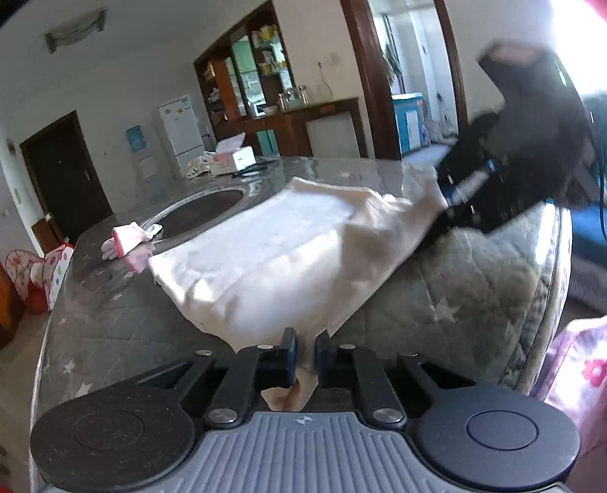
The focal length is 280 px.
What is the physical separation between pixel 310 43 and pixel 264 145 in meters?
2.215

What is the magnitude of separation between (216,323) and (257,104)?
14.536 feet

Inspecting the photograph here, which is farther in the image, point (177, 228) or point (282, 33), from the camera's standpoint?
point (282, 33)

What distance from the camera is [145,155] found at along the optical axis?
11.787 ft

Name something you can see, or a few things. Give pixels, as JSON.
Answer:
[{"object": "blown-out window", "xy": [581, 42]}]

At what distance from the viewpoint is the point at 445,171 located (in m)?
0.226

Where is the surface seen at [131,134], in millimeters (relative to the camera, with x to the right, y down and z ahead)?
(-2643, -1998, 3340)

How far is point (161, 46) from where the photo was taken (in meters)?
3.020

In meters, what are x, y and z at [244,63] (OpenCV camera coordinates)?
(-0.903, -2.980, 3.286)

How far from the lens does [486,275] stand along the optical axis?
0.203m

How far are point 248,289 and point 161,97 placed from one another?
468.6 centimetres

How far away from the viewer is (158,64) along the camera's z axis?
314.0 cm

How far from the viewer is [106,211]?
3.530 m

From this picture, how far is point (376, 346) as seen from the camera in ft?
0.581

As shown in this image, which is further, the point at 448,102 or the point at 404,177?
the point at 448,102

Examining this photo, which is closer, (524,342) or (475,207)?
(524,342)

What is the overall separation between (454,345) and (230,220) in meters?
0.356

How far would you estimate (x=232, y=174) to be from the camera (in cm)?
76.7
